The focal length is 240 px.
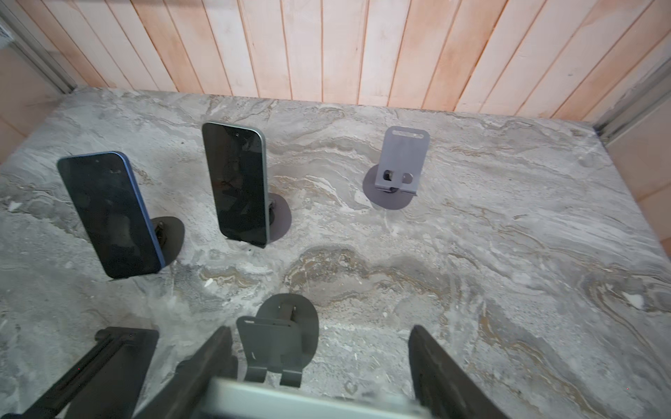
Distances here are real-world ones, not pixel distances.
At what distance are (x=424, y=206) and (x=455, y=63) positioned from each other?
0.802 feet

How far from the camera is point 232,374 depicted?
9.7cm

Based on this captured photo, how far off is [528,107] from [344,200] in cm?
39.6

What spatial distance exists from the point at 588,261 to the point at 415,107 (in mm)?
353

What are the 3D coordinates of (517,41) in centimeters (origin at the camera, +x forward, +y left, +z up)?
(36.5, -30.6, 24.1)

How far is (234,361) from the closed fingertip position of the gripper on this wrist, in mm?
40

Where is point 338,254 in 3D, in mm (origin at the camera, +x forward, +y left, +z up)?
(338, -24, -64)

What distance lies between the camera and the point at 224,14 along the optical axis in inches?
16.41

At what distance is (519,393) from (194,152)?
1.880 ft

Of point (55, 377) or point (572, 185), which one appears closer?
point (55, 377)

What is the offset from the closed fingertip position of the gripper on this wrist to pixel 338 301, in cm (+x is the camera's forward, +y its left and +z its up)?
(21.2, -2.1, -6.6)

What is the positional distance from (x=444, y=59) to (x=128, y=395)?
0.63m

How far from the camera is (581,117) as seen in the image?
17.50 inches

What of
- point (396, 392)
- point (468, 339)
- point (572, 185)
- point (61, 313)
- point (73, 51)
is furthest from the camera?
point (73, 51)

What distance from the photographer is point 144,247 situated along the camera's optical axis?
0.971 ft

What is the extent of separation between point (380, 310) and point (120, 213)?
0.34 metres

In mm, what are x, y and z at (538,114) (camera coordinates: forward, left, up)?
(452, -419, 167)

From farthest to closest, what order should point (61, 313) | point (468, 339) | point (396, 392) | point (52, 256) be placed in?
point (52, 256)
point (61, 313)
point (468, 339)
point (396, 392)

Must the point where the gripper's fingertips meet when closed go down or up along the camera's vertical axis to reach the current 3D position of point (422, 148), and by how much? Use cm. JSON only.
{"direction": "up", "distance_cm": 12.4}

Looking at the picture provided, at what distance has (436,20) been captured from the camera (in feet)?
1.20

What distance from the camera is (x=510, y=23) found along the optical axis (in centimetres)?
35.1

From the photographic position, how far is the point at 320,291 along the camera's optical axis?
0.32 meters

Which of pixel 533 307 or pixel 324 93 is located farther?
pixel 324 93

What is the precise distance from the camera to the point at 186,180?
0.41 m

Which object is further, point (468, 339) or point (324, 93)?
point (324, 93)

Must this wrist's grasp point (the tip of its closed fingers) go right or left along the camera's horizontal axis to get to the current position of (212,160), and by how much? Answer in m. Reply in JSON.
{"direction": "left", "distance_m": 0.125}

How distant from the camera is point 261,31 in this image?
16.81 inches
